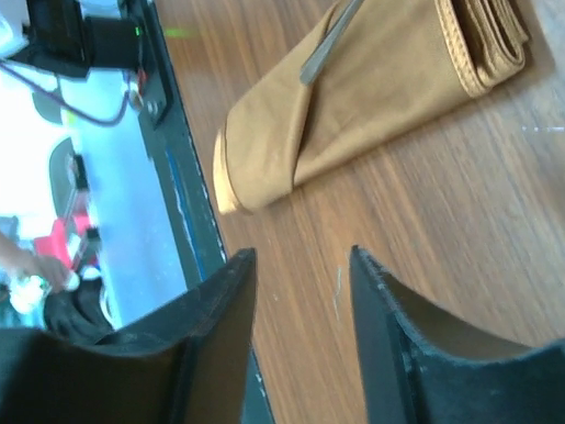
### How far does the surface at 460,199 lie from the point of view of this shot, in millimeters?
It's about 212 millimetres away.

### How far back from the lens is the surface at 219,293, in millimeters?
101 millimetres or so.

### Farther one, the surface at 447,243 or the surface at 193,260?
Probably the surface at 193,260.

